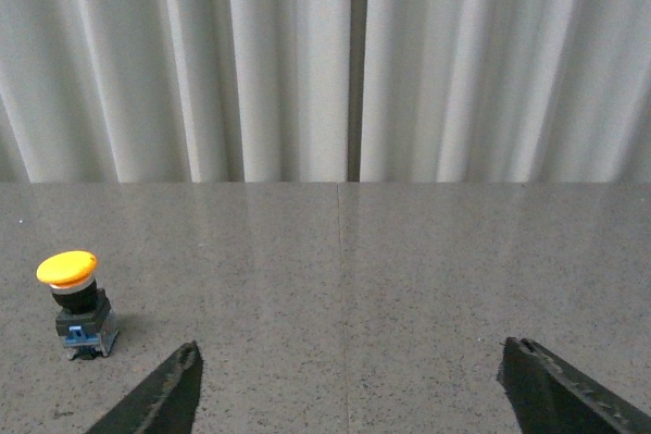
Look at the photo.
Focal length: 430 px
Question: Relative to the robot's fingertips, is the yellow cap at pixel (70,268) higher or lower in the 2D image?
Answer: The yellow cap at pixel (70,268) is higher in the 2D image.

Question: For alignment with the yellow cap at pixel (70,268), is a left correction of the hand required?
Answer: yes

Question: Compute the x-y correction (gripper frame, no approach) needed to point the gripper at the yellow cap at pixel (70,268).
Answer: It's 0.168 m to the left and 0.084 m down in the gripper's frame.

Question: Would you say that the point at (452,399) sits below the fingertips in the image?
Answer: Yes.

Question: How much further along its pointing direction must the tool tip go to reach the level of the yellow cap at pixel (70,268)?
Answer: 0.174 m more.

